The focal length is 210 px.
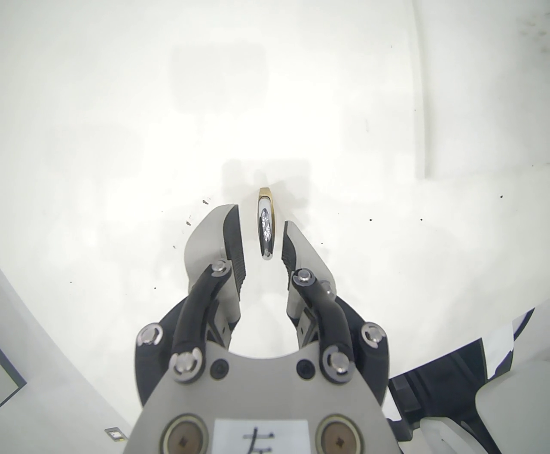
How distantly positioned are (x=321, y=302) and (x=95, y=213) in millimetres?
204

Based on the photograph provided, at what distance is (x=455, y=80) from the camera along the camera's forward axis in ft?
0.48

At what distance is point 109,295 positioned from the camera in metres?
0.20

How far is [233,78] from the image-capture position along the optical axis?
150 mm

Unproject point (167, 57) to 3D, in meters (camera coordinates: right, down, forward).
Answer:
(-0.075, -0.127, 0.147)

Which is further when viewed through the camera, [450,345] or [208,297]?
[450,345]

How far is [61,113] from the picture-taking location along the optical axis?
156 mm

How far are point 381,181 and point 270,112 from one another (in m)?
0.10

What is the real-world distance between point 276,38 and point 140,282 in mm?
235

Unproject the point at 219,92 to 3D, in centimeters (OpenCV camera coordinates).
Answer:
(-3.6, -10.2, 15.2)

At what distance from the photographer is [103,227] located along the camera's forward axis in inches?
7.07

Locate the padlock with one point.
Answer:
(264,224)

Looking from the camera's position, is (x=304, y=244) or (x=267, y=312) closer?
(x=304, y=244)

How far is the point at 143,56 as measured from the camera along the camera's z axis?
14.6 centimetres

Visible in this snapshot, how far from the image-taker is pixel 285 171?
6.55 inches

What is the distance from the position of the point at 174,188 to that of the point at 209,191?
3.0 centimetres

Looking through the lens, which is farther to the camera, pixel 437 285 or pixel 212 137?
pixel 437 285

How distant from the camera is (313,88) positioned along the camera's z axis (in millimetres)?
151
